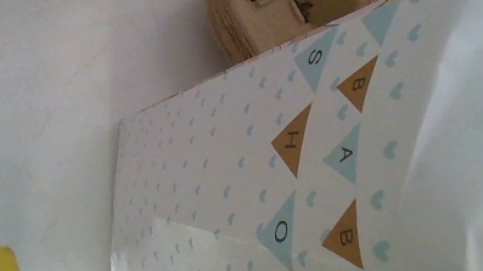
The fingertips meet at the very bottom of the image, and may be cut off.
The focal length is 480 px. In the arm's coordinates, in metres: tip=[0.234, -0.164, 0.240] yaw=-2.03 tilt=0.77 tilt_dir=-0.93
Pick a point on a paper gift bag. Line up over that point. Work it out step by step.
Paper gift bag: at (308, 196)
Going straight down, the gripper lands at: (72, 222)
Error right in the image: about 0.021 m
Error up in the image: about 0.014 m
Image right, in the arm's axes = (cos(yaw), sin(yaw)) = (cos(-2.03), sin(-2.03)) = (-0.443, -0.896)
Image up, in the arm's axes = (-sin(yaw), cos(yaw)) = (0.896, -0.443)
Move = error right * image right + error up * image up = 0.021 * (-0.443, -0.896) + 0.014 * (0.896, -0.443) = (0.003, -0.025) m
Target = tip + move = (0.234, -0.164) + (0.003, -0.025) = (0.237, -0.189) m
Distance to move = sqrt(0.003^2 + (-0.025)^2) = 0.025 m
Already lined up (within 0.02 m)? 0.025 >= 0.02, so no
